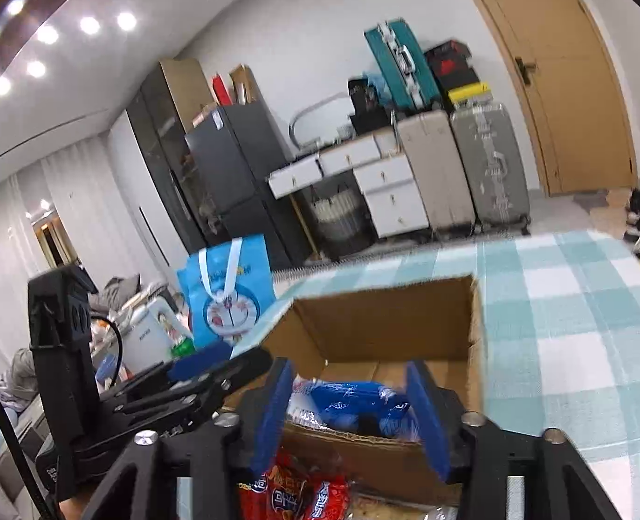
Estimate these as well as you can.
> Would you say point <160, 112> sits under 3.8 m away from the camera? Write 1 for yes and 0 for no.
1
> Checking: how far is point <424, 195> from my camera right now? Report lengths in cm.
Depth: 181.4 cm.
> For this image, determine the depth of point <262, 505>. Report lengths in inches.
Around 5.8 in.
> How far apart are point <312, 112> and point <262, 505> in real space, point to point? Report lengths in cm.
262.7 cm or so.
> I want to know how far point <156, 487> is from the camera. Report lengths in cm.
The depth is 4.5 cm.
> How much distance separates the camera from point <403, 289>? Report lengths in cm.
I'd say 26.9 cm.
